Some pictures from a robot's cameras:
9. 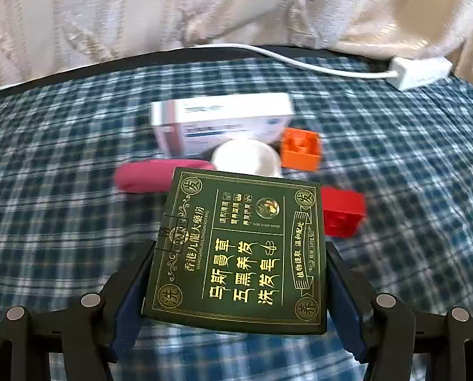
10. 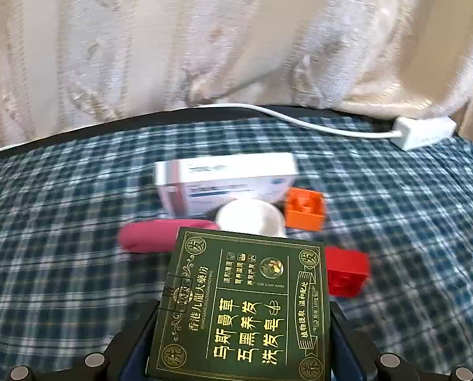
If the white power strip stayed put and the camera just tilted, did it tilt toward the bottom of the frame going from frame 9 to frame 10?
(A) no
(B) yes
A
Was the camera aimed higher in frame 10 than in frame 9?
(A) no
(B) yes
B
